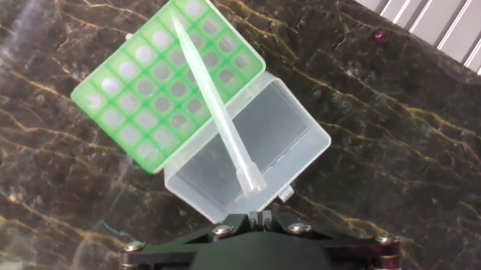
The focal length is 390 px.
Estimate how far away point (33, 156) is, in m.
0.42
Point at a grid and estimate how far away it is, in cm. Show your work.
Pixel: (139, 96)
Opposite edges: (110, 136), (228, 23)
Size in the image = sqrt((228 - 110)^2 + (136 - 23)^2) = 163 px
Real size: about 12.4 cm
Distance = focal length * real size / size in the image = 390 * 12.4 / 163 = 29.7 cm
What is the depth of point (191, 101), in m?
0.30
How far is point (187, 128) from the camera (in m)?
0.31
